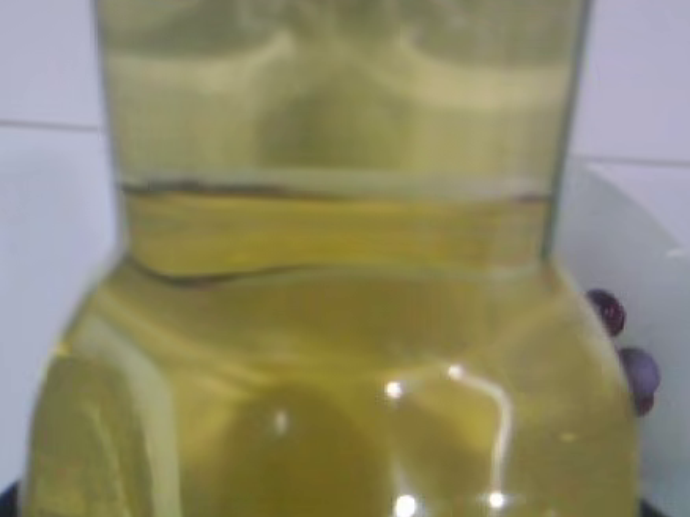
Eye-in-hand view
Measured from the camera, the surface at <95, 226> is 40.7 centimetres away.
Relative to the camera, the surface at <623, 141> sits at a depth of 48.5 centimetres.
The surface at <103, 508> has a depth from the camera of 8.7 centimetres.
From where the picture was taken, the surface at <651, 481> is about 33.0 centimetres away.
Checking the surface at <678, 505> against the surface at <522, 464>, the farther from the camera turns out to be the surface at <678, 505>.
